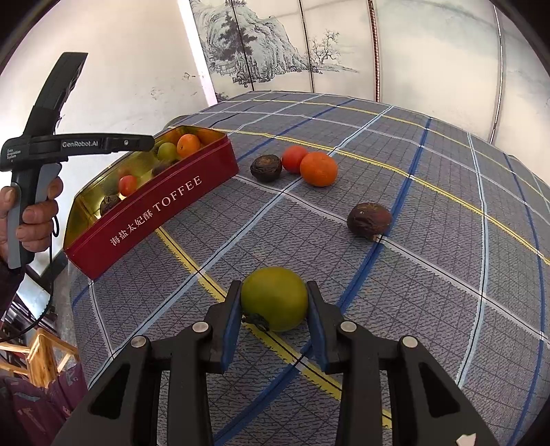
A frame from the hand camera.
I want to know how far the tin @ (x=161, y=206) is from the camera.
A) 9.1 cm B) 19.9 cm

B

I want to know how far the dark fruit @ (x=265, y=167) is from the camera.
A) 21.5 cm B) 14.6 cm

A

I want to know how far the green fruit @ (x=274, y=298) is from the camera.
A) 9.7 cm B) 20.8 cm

A

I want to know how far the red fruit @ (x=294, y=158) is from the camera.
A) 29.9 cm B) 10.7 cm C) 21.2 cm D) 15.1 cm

C

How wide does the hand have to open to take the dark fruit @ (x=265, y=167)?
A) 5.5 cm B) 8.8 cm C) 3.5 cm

C

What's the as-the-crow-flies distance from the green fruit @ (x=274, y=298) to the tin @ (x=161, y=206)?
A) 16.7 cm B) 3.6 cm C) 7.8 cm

A

